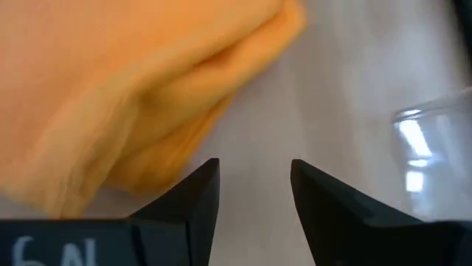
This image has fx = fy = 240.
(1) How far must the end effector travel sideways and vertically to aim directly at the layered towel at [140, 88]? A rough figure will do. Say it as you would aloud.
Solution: Five centimetres left, then four centimetres up
